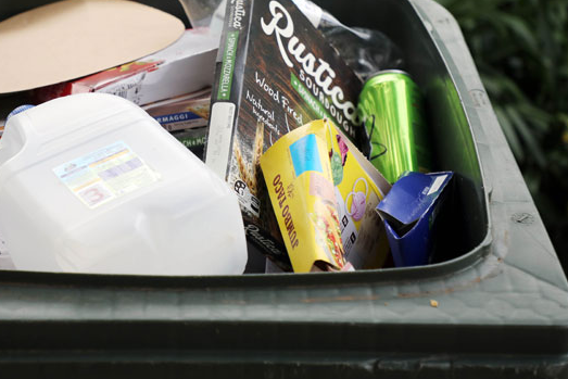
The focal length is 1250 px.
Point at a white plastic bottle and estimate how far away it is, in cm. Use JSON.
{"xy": [106, 193], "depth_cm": 95.5}
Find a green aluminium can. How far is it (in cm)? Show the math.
Location: (394, 124)
Edges: (385, 71), (403, 173)
Size in the image = √((403 - 385)² + (173 - 71)²) = 104 px
Actual size ≈ 9.8 cm
Distance from the camera = focal length · actual size / size in the image = 1250 · 9.8 / 104 = 117.8 cm
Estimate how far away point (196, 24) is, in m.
1.33
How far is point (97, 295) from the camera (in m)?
0.89
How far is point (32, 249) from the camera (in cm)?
96.4
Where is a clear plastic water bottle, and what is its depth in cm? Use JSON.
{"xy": [212, 14], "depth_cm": 131.3}
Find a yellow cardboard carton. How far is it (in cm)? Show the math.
Location: (325, 200)
Edges: (297, 128), (353, 267)
Size in the image = √((353 - 297)² + (267 - 128)²) = 150 px
Actual size ≈ 12.5 cm
Distance from the camera = focal length · actual size / size in the image = 1250 · 12.5 / 150 = 104.2 cm
